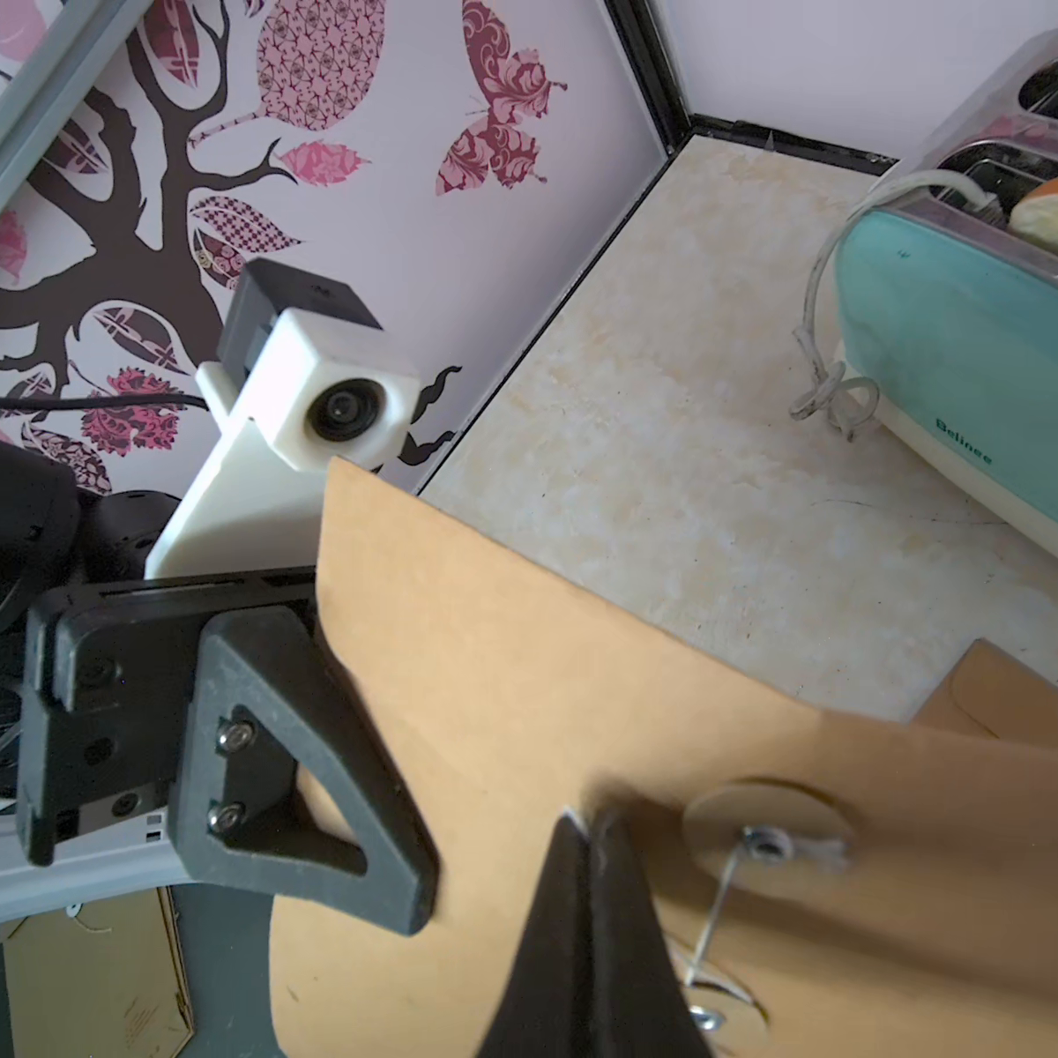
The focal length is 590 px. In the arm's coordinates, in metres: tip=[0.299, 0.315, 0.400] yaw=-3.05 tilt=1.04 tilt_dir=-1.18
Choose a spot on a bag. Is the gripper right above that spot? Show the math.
Bag: pixel (537, 659)
Where the gripper would land: (849, 857)
Offset right in the picture: about -0.005 m
Offset up in the picture: about 0.027 m
Picture right, in the arm's axes = (cos(yaw), sin(yaw)) = (cos(-3.05), sin(-3.05)) = (-0.996, -0.091)
Picture up, in the arm's axes = (-sin(yaw), cos(yaw)) = (0.091, -0.996)
Move = offset right * picture right + offset up * picture up = -0.005 * (-0.996, -0.091) + 0.027 * (0.091, -0.996) = (0.007, -0.026) m
Goal = tip + move = (0.299, 0.315) + (0.007, -0.026) = (0.306, 0.289) m
Distance to move = sqrt(0.007^2 + (-0.026)^2) = 0.027 m
Lined up (within 0.02 m)? 0.027 >= 0.02, so no
